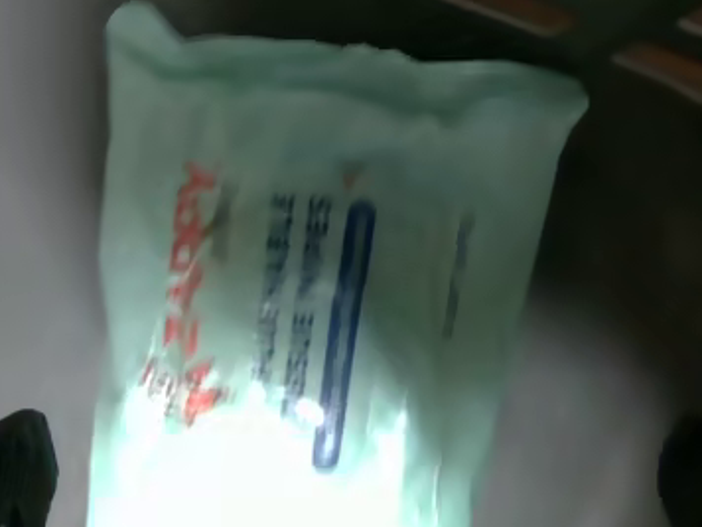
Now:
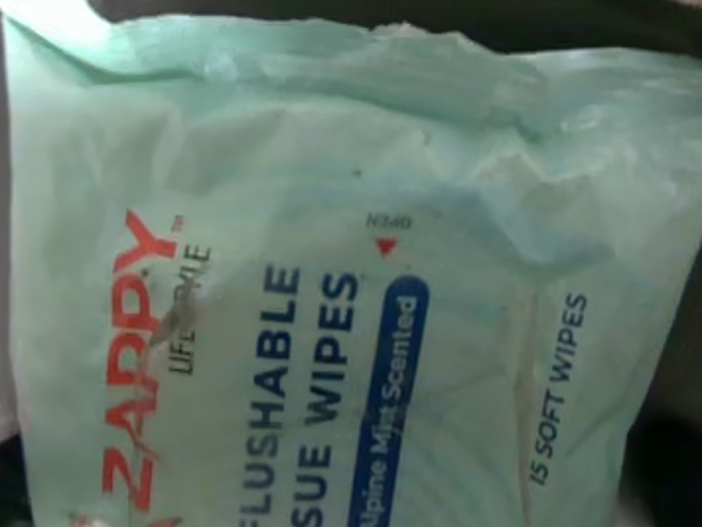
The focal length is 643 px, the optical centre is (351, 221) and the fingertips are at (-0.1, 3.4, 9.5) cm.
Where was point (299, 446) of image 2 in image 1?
[293, 314]
